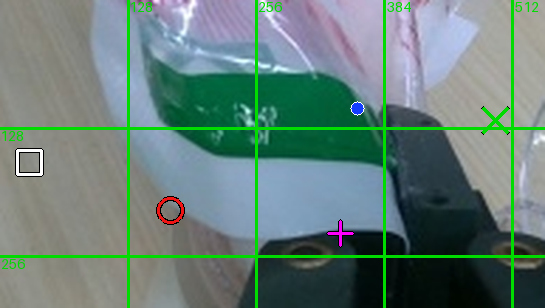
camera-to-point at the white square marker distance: 9.5 inches.
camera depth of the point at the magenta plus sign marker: 3.4 inches.
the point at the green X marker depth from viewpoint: 13.2 inches.
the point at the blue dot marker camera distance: 4.0 inches.
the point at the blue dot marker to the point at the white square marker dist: 6.9 inches.
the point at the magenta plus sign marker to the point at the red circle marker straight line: 6.7 inches.
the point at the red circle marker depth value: 9.8 inches.
